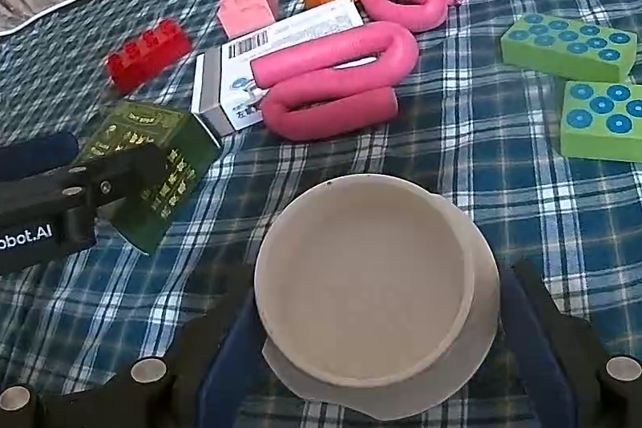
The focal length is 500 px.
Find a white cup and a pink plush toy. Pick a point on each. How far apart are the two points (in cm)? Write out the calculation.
White cup: pixel (376, 283), depth: about 10.5 cm
Pink plush toy: pixel (313, 98), depth: about 23.3 cm
Gap across the image: about 6.1 cm
Depth gap = 23.3 - 10.5 = 12.8 cm
Total distance = sqrt(gap across the image^2 + depth gap^2) = sqrt(6.1^2 + 12.8^2) = 14.2 cm
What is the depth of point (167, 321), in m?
0.177
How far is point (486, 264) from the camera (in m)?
0.106
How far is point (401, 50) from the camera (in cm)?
22.0
